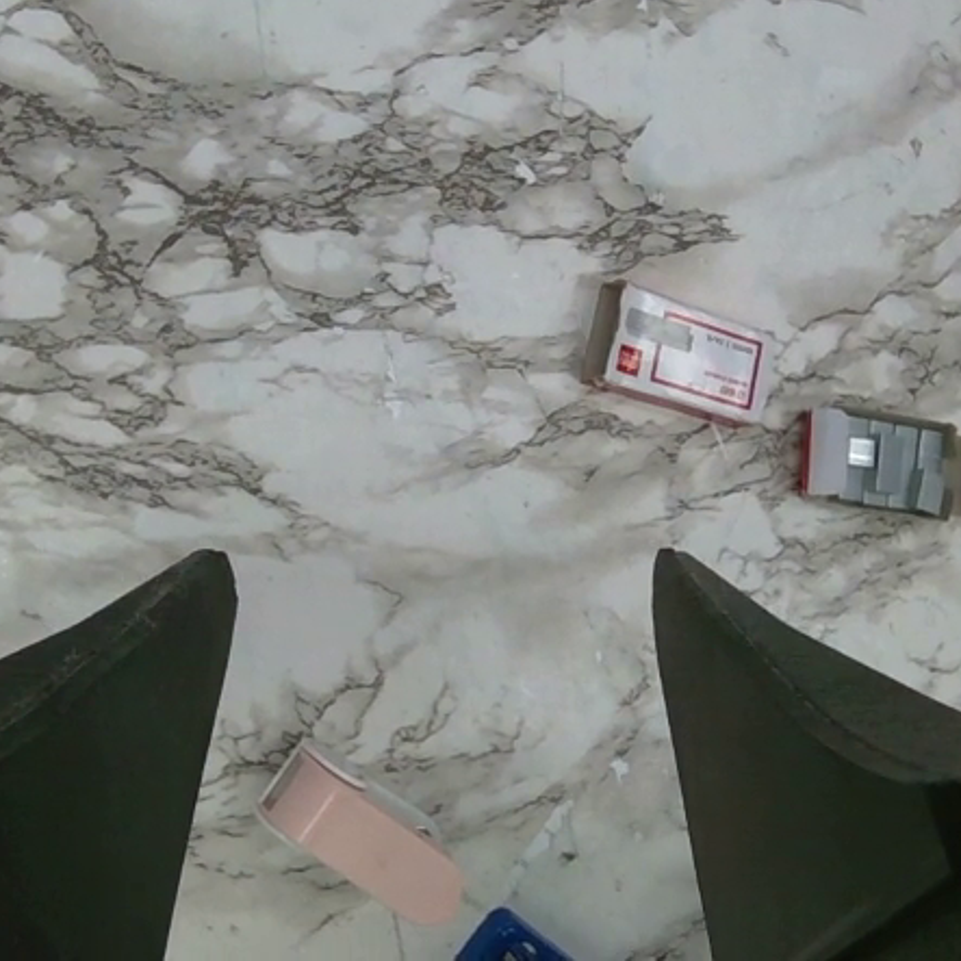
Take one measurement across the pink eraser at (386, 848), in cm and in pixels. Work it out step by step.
Physical size ≈ 6.8 cm
Endpoints: (277, 775), (461, 898)
Apparent size = √((461 - 277)² + (898 - 775)²) = 221 px
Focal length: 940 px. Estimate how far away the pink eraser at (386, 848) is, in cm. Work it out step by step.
Distance from the camera = focal length · physical size / apparent size = 940 · 6.8 / 221 = 28.9 cm
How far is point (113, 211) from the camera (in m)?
0.294
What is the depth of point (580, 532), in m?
0.347
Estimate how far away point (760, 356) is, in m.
0.355
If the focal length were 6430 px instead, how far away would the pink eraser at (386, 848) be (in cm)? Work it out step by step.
Distance from the camera = focal length · physical size / apparent size = 6430 · 6.8 / 221 = 197.8 cm
